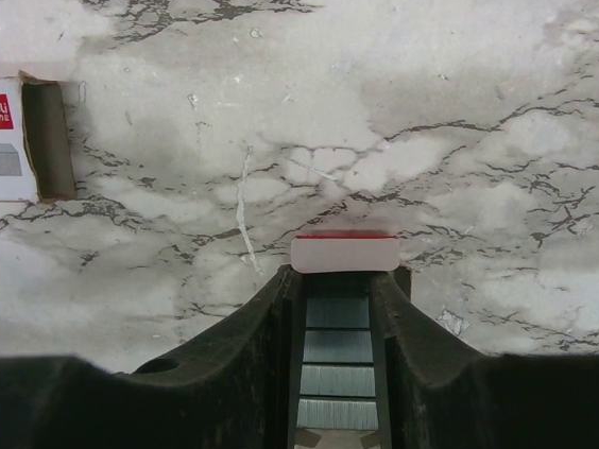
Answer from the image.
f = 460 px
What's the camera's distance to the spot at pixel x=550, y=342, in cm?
15.9 cm
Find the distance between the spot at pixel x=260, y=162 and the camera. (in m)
0.155 m
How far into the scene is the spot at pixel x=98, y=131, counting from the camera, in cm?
15.8 cm
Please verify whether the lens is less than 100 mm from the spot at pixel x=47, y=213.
no
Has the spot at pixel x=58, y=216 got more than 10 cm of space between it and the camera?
yes
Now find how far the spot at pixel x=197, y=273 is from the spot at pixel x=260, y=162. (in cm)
4.6 cm
